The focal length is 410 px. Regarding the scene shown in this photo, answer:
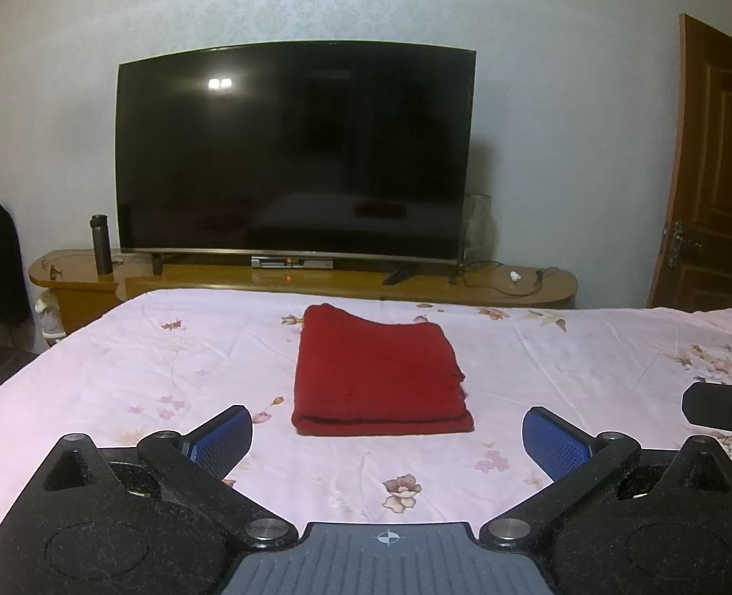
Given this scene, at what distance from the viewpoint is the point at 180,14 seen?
4.010 feet

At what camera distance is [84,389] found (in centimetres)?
52.9

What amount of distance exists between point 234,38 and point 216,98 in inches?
14.51

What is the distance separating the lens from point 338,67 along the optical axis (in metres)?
1.10

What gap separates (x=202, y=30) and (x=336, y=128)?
2.469ft

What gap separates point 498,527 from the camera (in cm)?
6.0

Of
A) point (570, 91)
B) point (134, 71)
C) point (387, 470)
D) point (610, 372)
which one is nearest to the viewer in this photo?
point (387, 470)

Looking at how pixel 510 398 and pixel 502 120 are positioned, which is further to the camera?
pixel 502 120

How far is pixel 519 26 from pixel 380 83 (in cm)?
65.2

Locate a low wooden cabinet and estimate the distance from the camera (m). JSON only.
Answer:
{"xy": [334, 283], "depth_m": 1.279}

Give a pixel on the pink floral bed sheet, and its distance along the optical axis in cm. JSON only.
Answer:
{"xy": [179, 371], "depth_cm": 60.7}

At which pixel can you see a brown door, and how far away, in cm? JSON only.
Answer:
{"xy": [720, 172], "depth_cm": 120.9}

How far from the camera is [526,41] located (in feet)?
4.10

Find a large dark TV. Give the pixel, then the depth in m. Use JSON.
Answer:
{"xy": [295, 150], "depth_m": 1.204}

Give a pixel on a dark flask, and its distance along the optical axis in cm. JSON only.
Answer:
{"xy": [100, 244], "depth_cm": 122.3}

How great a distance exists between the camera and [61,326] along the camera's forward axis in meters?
1.39

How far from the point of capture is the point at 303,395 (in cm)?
53.9

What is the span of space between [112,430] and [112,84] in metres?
1.53

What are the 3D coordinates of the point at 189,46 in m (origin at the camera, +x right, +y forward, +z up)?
(-0.689, 1.280, 0.959)

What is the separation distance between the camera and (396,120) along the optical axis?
45.70 inches

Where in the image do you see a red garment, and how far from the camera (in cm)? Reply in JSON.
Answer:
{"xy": [378, 374], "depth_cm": 58.4}

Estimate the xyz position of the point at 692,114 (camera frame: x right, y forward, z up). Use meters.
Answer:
(1.288, 1.155, 0.747)

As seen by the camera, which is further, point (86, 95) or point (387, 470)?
point (86, 95)
